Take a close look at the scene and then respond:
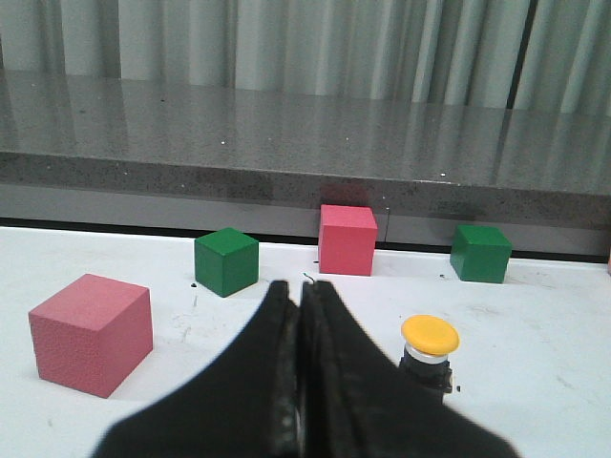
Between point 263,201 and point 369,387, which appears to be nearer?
point 369,387

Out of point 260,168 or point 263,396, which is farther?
point 260,168

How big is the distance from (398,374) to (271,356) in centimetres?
2.2

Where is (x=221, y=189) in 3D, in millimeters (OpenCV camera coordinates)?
(-104, -22, 569)

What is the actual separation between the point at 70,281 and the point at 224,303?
0.161m

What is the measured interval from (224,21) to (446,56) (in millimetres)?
543

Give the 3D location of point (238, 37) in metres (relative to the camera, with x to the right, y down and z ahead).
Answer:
(-0.164, -0.410, 1.134)

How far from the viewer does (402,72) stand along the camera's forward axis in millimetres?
1163

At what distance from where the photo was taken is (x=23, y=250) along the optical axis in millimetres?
529

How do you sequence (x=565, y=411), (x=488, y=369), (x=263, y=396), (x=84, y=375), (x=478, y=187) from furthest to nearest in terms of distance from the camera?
1. (x=478, y=187)
2. (x=488, y=369)
3. (x=565, y=411)
4. (x=84, y=375)
5. (x=263, y=396)

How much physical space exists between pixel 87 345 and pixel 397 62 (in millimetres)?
1011

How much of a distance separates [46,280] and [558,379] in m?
0.486

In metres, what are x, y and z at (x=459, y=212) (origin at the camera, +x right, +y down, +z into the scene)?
(0.189, 0.006, 0.577)

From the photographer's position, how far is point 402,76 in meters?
1.167

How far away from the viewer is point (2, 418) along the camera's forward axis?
0.313 meters

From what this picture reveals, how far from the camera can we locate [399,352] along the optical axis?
0.411 metres

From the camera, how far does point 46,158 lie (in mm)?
553

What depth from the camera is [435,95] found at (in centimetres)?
118.6

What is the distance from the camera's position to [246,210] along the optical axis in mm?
583

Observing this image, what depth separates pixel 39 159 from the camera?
1.815 ft

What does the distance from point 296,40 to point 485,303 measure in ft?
2.792

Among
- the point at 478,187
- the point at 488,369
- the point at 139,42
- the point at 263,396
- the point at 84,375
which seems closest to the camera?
the point at 263,396

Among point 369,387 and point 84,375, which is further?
point 84,375
